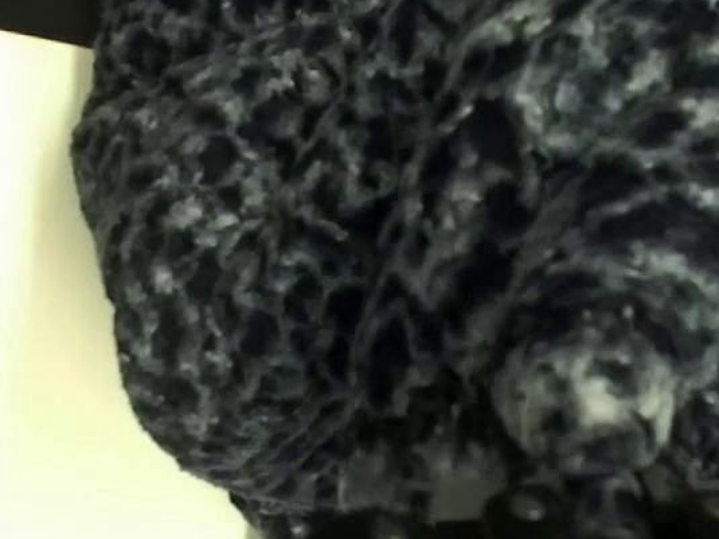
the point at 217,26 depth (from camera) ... 11 in
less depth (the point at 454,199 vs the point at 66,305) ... the point at 454,199
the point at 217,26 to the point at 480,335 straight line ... 7 in
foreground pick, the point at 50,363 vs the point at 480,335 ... the point at 480,335
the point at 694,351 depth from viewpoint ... 6 in
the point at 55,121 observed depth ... 13 in
